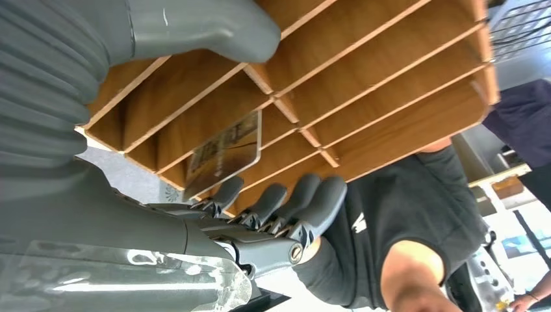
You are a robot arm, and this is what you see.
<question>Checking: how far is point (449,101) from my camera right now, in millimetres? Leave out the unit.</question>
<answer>155</answer>
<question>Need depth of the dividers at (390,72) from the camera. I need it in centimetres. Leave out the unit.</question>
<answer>12.9</answer>
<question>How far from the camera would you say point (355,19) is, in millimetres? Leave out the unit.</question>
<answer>120</answer>
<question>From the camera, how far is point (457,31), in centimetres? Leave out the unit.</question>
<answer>11.9</answer>
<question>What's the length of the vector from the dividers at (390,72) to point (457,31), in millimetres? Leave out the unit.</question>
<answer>31</answer>
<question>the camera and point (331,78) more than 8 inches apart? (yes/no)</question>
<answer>no</answer>
